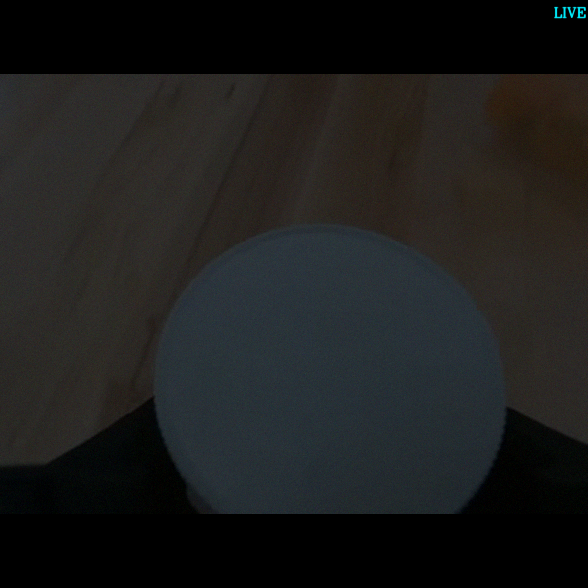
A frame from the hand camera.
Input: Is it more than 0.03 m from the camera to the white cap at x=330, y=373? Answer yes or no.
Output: yes
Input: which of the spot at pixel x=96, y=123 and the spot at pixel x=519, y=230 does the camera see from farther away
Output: the spot at pixel x=96, y=123
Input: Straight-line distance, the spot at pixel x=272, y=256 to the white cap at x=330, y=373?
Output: 0.020 m
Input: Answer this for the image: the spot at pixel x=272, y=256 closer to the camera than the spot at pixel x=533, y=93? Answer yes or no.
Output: yes
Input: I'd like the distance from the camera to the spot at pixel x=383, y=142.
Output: 0.213 m
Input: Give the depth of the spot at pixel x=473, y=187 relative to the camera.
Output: 0.197 m
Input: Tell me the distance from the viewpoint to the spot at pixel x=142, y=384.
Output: 0.150 m
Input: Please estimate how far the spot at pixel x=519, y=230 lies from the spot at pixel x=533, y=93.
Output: 0.055 m
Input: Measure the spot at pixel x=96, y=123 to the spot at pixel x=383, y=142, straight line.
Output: 0.138 m
